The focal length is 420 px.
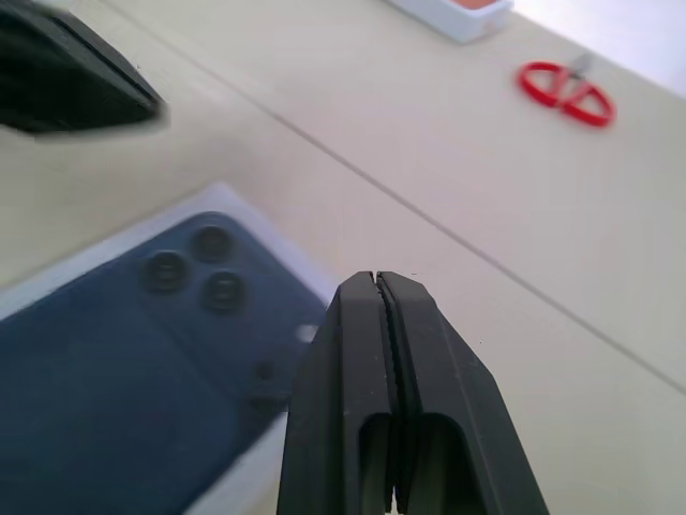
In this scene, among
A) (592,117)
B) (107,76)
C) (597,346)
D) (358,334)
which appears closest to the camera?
(358,334)

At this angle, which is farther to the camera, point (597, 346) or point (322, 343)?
point (597, 346)

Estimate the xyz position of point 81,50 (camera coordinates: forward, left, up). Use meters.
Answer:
(0.118, 0.072, 0.058)

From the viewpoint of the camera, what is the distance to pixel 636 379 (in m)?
0.210

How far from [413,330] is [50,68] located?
12.0 cm

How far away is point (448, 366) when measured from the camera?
0.210 feet

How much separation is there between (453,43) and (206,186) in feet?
0.936

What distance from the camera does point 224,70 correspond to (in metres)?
0.281

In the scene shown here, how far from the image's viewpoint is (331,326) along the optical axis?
74 millimetres

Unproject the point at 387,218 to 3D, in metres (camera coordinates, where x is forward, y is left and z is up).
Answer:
(0.234, -0.028, 0.021)

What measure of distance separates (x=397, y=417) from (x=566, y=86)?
399 mm

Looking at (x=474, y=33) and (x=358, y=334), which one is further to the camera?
(x=474, y=33)

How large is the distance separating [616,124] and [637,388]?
244 mm

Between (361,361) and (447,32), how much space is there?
0.385 m

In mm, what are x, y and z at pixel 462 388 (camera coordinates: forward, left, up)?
(61, -18, -19)

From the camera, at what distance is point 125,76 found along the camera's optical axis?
12.4cm

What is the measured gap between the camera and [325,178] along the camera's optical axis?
24.0cm

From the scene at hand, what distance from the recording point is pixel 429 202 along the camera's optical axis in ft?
0.821

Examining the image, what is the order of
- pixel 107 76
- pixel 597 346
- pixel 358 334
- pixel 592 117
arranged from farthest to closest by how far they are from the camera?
pixel 592 117 > pixel 597 346 > pixel 107 76 > pixel 358 334

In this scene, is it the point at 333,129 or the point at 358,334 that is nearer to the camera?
the point at 358,334

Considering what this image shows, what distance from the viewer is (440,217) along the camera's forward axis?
245 millimetres

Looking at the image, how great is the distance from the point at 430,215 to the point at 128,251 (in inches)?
6.24

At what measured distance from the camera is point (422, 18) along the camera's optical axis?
36.8 centimetres
